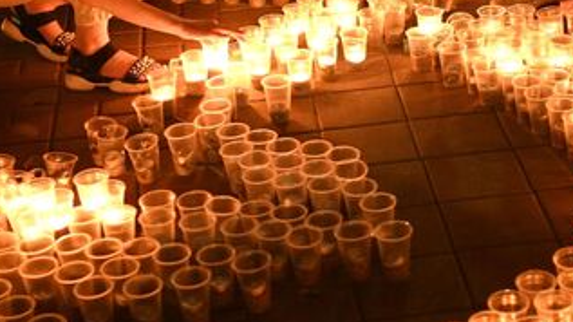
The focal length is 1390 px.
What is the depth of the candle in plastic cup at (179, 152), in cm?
467.6
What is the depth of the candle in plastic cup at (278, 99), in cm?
498.0
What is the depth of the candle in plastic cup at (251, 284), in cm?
390.8
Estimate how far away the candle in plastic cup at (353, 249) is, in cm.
404.3
